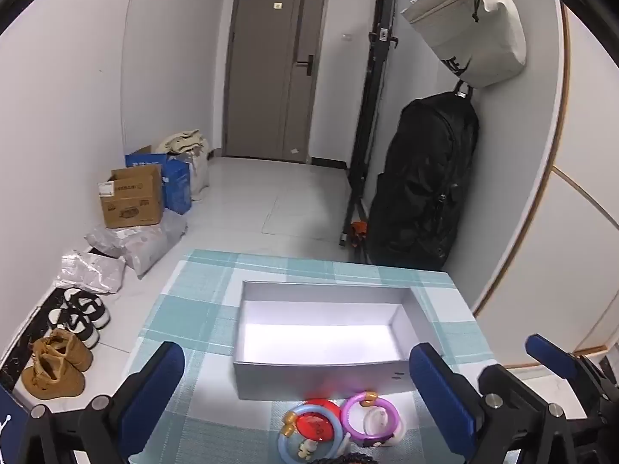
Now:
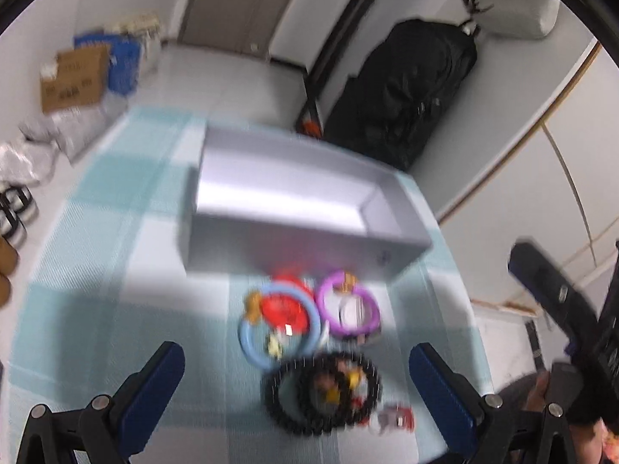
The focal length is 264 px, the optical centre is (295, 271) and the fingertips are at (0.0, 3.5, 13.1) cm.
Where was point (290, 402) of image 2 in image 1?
out of view
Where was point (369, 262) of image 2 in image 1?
[387, 380]
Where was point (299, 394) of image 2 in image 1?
out of view
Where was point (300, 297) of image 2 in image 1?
[327, 415]
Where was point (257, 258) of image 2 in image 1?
[293, 388]
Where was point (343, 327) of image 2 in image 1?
[365, 434]
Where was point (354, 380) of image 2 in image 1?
out of view
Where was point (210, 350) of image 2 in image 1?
[254, 454]
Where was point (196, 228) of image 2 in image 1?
[240, 371]
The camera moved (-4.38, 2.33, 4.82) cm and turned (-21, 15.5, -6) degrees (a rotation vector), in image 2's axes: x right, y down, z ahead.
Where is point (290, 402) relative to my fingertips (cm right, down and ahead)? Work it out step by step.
Same point in image 1: out of view, so can't triangulate
Depth by eye ≈ 15.0 cm
Right of the camera ≈ -0.3 cm
Down from the camera ≈ 8.1 cm
From the fingertips = (right, down, depth) − fingertips = (-0.3, 8.1, 15.0) − (0.0, 3.5, 13.1) = (-0.3, 4.6, 1.9) cm
If I closed now, would that point be between the fingertips? no
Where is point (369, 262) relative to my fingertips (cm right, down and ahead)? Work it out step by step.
Same point in image 1: (387, 380)
Lens distortion: too large to triangulate
Depth by eye ≈ 19.3 cm
Right of the camera ≈ 5.6 cm
Down from the camera ≈ -0.7 cm
From the fingertips = (right, down, depth) − fingertips = (5.6, -0.7, 19.3) − (0.0, 3.5, 13.1) = (5.6, -4.2, 6.2) cm
If I closed now, would that point be between the fingertips? no
